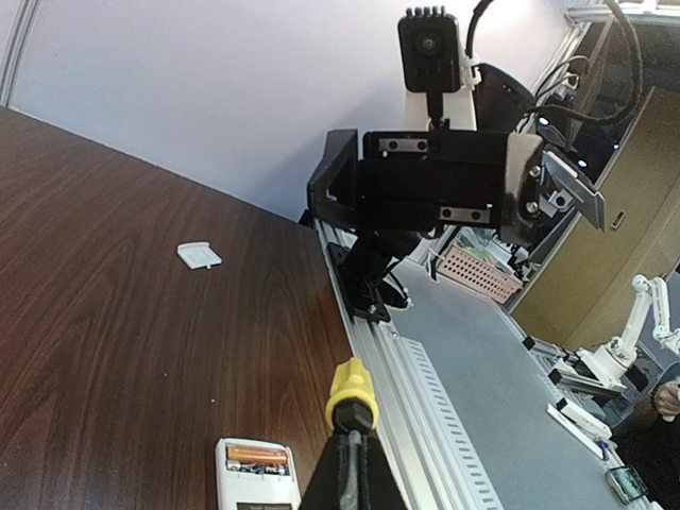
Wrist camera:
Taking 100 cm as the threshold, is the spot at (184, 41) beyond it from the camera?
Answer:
No.
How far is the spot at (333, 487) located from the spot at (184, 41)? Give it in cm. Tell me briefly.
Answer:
Estimated: 68.5 cm.
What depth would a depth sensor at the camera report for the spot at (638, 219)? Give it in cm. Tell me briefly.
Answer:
Looks like 212.1 cm.
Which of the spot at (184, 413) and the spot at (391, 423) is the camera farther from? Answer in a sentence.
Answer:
The spot at (391, 423) is further.
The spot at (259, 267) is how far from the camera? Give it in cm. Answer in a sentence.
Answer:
I'd say 45.9 cm.
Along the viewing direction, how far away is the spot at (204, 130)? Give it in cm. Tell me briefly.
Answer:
Depth: 59.0 cm.
